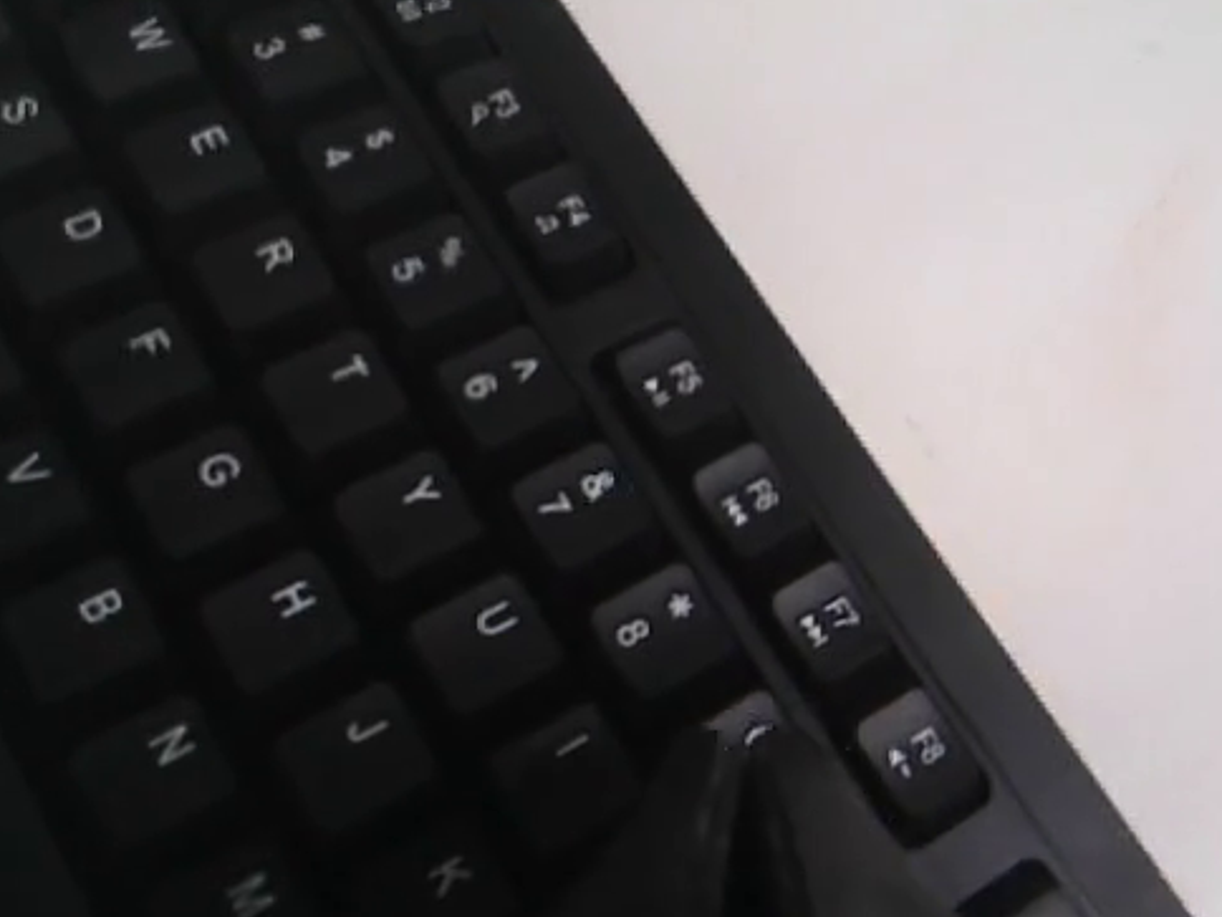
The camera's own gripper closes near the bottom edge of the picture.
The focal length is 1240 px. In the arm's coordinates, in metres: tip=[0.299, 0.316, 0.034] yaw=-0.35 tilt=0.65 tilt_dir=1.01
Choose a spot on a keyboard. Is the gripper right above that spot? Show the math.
Keyboard: pixel (385, 473)
Spot straight below the gripper: (693, 886)
Error right in the image ≈ -0.040 m
Error up in the image ≈ 0.048 m
Image right, in the arm's axes = (cos(yaw), sin(yaw)) = (cos(-0.35), sin(-0.35)) = (0.939, -0.343)
Image up, in the arm's axes = (-sin(yaw), cos(yaw)) = (0.343, 0.939)
Move = error right × image right + error up × image up = -0.040 × (0.939, -0.343) + 0.048 × (0.343, 0.939) = (-0.021, 0.059) m
Goal = tip + move = (0.299, 0.316) + (-0.021, 0.059) = (0.278, 0.375) m
Length of the move = √((-0.021)² + 0.059²) = 0.063 m
Lined up (within 0.02 m)? 0.063 ≥ 0.02, so no
